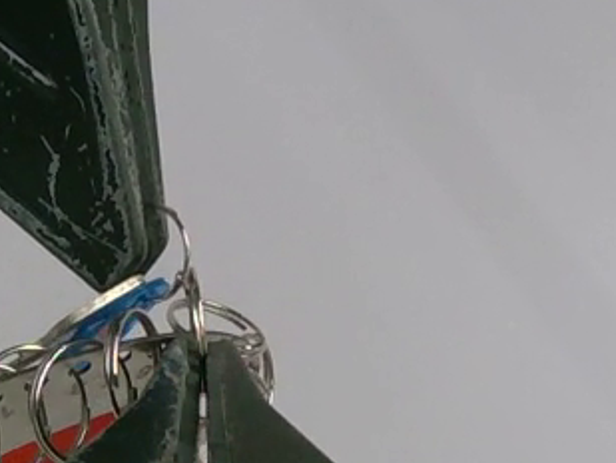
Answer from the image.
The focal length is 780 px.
please estimate depth for the surface at x=337, y=192
[A] 115.4 cm
[B] 70.5 cm
[C] 26.4 cm
[D] 43.1 cm
B
How far away from the viewer does the surface at x=497, y=346 sit?
[A] 111.2 cm
[B] 65.2 cm
[C] 22.4 cm
[D] 38.2 cm
B
Would the surface at x=381, y=194 be more than 30 cm from the camera in this shot?
[A] Yes
[B] No
A
Give me the direct distance from the surface at x=521, y=4 to the surface at x=381, y=194.
[A] 39.6 cm
[B] 20.5 cm
B
Compute the depth of the surface at x=579, y=436 in camera coordinates.
[A] 62.5 cm
[B] 18.4 cm
[C] 33.9 cm
[D] 10.0 cm
A
The surface at x=591, y=334 is how far from the surface at x=337, y=192?
[A] 10.9 cm
[B] 23.8 cm
[C] 2.3 cm
[D] 5.0 cm
B
